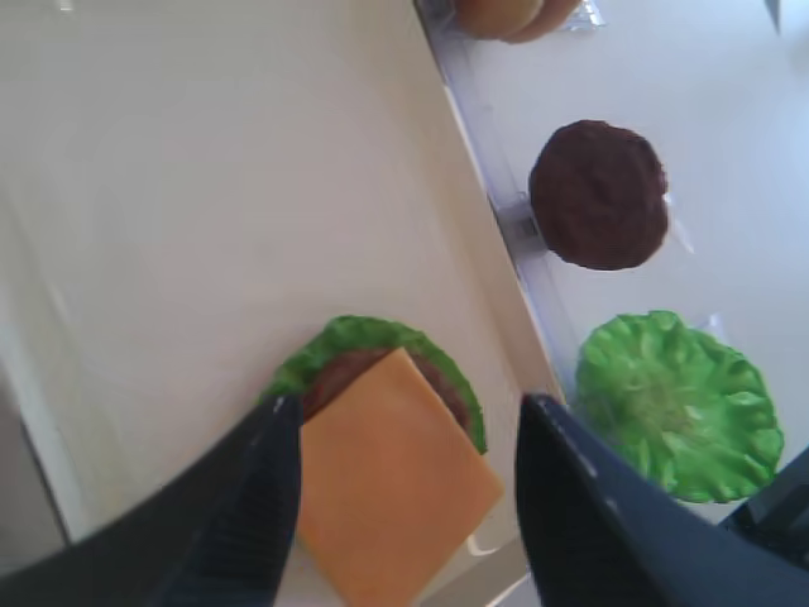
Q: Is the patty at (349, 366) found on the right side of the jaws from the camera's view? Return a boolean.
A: false
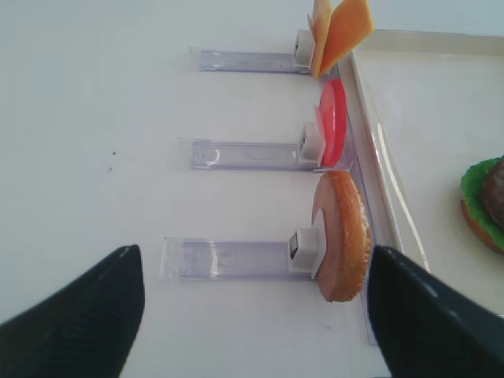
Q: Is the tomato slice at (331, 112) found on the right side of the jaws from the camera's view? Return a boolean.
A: true
